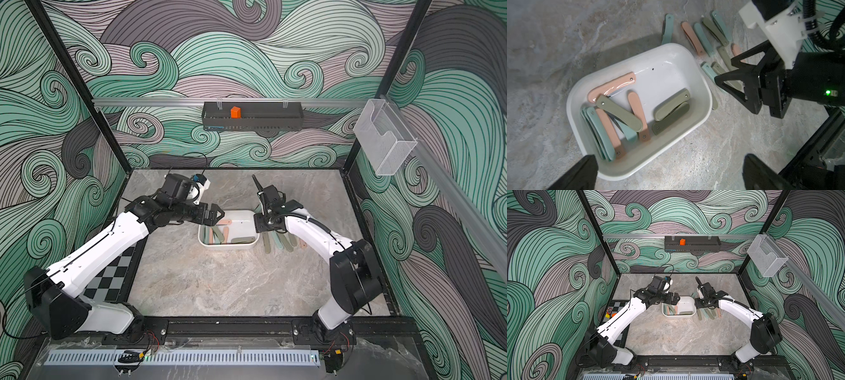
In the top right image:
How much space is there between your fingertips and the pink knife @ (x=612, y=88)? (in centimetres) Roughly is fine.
23
